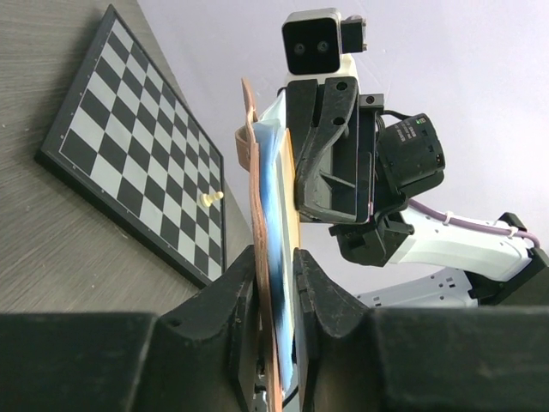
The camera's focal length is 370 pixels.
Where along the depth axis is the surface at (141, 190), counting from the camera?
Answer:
~0.424 m
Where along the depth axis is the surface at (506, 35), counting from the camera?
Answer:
~0.660 m
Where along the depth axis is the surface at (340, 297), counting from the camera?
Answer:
~0.090 m
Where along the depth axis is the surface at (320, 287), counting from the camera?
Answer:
~0.097 m
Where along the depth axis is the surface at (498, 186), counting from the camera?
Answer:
~0.764 m
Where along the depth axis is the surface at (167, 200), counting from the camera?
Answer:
~0.470 m
